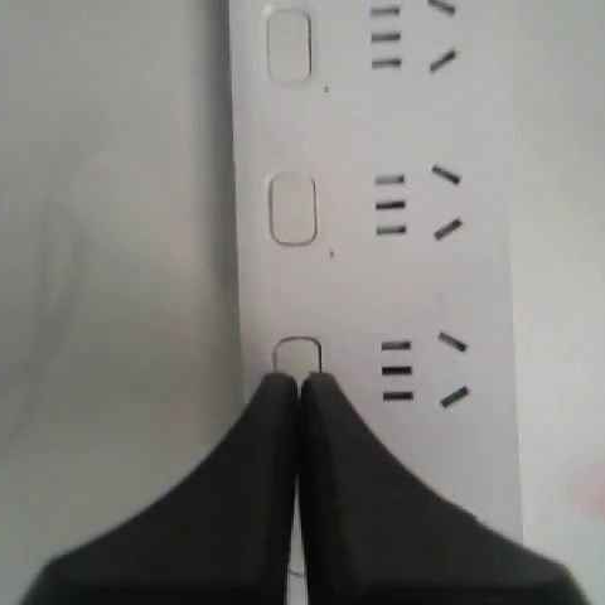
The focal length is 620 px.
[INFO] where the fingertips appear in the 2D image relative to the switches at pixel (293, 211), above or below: below
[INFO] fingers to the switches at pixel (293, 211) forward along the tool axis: 2 in
